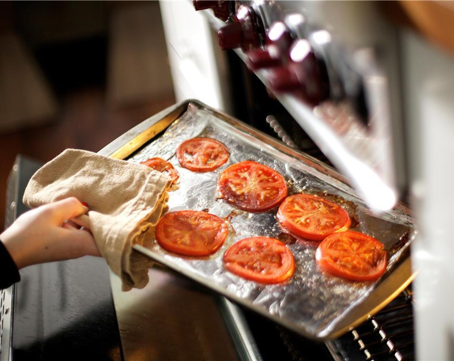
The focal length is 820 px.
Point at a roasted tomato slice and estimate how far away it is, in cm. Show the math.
Position in the image: (312, 217)
Edges: (277, 211), (350, 222)
Apparent size = sqrt((350 - 277)^2 + (222 - 211)^2) = 74 px
Real size: about 7.3 cm
Depth = focal length * real size / apparent size = 820 * 7.3 / 74 = 80.9 cm
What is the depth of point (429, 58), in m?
0.508
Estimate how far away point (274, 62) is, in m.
0.657
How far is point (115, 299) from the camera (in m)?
0.869
